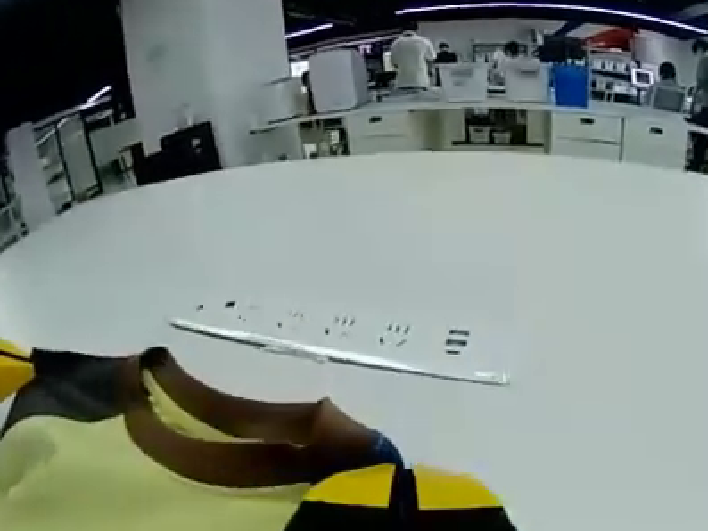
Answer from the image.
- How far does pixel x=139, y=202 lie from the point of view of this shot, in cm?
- 92.6 centimetres, roughly.
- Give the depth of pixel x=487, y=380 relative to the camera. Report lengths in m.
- Looks like 0.202 metres.
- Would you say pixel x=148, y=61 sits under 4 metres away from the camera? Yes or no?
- yes
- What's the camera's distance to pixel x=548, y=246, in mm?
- 330 millimetres or so.
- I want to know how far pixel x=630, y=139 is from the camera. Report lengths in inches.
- Maybe 58.5 inches.
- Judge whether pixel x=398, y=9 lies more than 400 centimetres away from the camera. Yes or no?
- yes
